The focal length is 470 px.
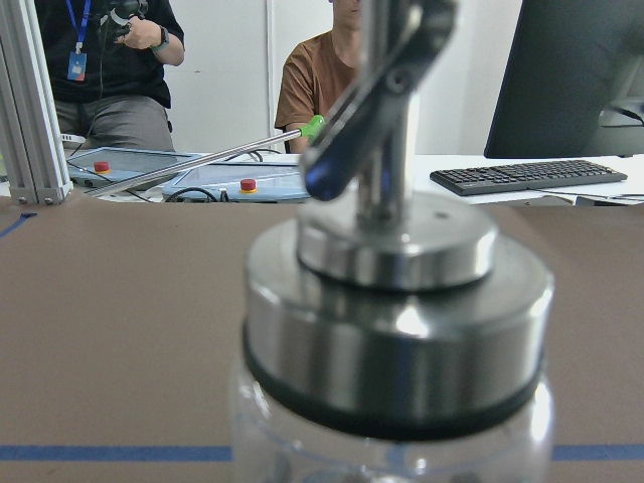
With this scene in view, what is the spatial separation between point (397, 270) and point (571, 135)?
67.0cm

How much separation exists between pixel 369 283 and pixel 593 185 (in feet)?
3.438

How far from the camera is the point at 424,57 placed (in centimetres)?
16.0

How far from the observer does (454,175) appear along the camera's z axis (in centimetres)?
103.9

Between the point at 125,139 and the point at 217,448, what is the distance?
1.322 meters

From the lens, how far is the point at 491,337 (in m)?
0.190

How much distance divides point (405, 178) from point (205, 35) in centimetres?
239.0

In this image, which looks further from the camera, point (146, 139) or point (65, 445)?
point (146, 139)

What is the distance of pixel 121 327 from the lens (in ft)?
1.181

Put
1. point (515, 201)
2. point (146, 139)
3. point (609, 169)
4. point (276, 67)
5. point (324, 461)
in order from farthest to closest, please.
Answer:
point (276, 67) > point (146, 139) > point (609, 169) > point (515, 201) > point (324, 461)

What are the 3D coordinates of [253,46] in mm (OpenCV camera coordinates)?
(-350, -964, 2320)

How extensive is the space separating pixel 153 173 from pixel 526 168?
33.14 inches

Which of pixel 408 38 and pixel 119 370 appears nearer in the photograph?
pixel 408 38

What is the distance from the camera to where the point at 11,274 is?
0.434m

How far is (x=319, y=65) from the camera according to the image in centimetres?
151.1

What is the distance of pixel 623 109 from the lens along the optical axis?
72.2 centimetres

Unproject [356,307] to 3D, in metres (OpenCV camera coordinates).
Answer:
(0.013, 0.026, 0.178)

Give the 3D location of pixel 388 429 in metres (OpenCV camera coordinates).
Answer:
(0.025, 0.073, 0.179)

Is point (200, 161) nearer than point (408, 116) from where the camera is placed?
No

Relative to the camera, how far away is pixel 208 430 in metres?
0.269

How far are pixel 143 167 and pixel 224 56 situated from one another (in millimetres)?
1507

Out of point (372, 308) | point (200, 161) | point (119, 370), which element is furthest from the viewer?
point (200, 161)

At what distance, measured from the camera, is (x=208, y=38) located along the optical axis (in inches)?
90.07
